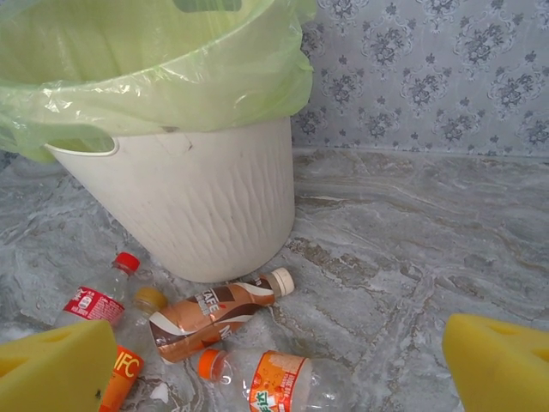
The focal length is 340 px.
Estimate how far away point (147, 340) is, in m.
0.403
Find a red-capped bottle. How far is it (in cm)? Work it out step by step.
Pixel: (97, 300)
Endpoints: (83, 283), (122, 312)
Apparent size = √((122 - 83)² + (312 - 283)²) = 49 px
Real size ≈ 5.8 cm
Distance from the camera = focal length · real size / apparent size = 340 · 5.8 / 49 = 40.2 cm
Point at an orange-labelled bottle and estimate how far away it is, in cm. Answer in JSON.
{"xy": [274, 381], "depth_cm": 30.4}
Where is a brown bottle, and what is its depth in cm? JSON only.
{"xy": [215, 313], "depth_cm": 35.5}
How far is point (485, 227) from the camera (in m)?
0.435
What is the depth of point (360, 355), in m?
0.358
